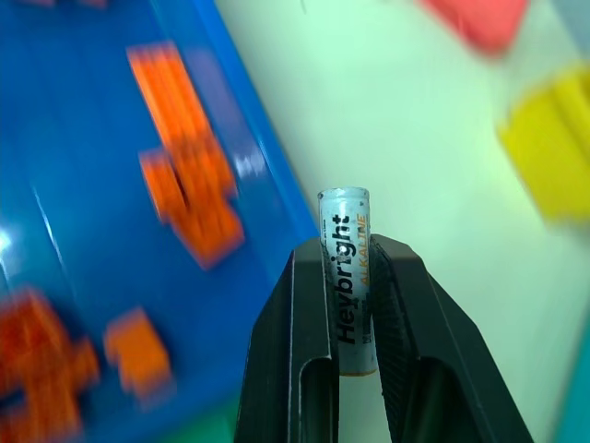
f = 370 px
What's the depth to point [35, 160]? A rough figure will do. 0.19 m
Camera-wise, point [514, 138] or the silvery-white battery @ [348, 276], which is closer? The silvery-white battery @ [348, 276]
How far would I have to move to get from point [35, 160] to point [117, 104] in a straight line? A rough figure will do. 0.05 m
